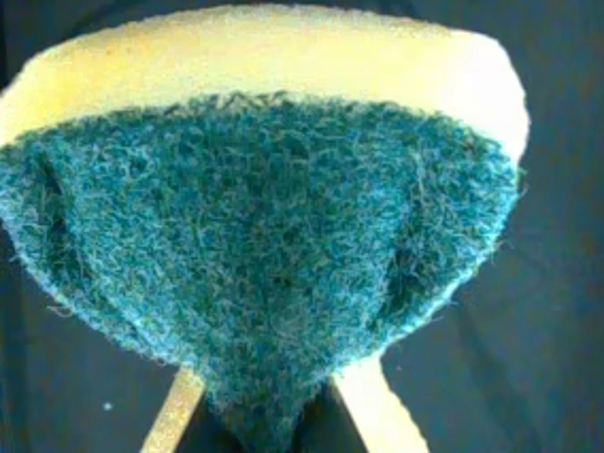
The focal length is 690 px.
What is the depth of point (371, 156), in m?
0.062
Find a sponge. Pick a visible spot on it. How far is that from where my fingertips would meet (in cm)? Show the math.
Where the fingertips would meet: pixel (271, 394), depth ≈ 9.5 cm
Sponge: pixel (241, 160), depth ≈ 6.2 cm
Forward = object depth - fingertip depth = 6.2 - 9.5 = -3.3 cm
Right of the fingertips ≈ -0.2 cm
Down from the fingertips ≈ -3.3 cm
Straight-line distance = √(forward² + right² + down²) = √((-3.3)² + (-0.2)² + (-3.3)²) = 4.7 cm
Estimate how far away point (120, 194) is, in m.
0.065
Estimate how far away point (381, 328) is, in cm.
7.3
